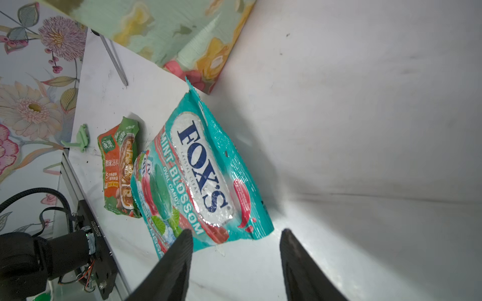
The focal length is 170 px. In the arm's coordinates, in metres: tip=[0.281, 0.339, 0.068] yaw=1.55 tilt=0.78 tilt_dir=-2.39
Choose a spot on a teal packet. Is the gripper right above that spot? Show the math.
Teal packet: pixel (194, 189)
Spot straight below the gripper: (258, 219)
Gap right in the picture ≈ -0.054 m
Gap up in the picture ≈ 0.016 m
Picture right, in the arm's axes = (cos(yaw), sin(yaw)) = (cos(1.55), sin(1.55)) = (0.021, 1.000)
Picture up, in the arm's axes = (-sin(yaw), cos(yaw)) = (-1.000, 0.021)
Move = gap right * picture right + gap up * picture up = -0.054 * (0.021, 1.000) + 0.016 * (-1.000, 0.021) = (-0.017, -0.054) m
New position = tip + move = (0.281, 0.339) + (-0.017, -0.054) = (0.264, 0.285) m
Distance to move = sqrt((-0.017)^2 + (-0.054)^2) = 0.057 m
Lined up (within 0.02 m)? 0.057 >= 0.02, so no
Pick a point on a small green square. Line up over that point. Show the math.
Small green square: pixel (108, 143)
Spot straight below the gripper: (258, 219)
Gap right in the picture ≈ -0.288 m
Gap up in the picture ≈ 0.061 m
Picture right, in the arm's axes = (cos(yaw), sin(yaw)) = (cos(1.55), sin(1.55)) = (0.021, 1.000)
Picture up, in the arm's axes = (-sin(yaw), cos(yaw)) = (-1.000, 0.021)
Move = gap right * picture right + gap up * picture up = -0.288 * (0.021, 1.000) + 0.061 * (-1.000, 0.021) = (-0.067, -0.287) m
New position = tip + move = (0.281, 0.339) + (-0.067, -0.287) = (0.214, 0.052) m
Distance to move = sqrt((-0.067)^2 + (-0.287)^2) = 0.295 m
Lined up to begin with (within 0.02 m)? 0.295 >= 0.02, so no
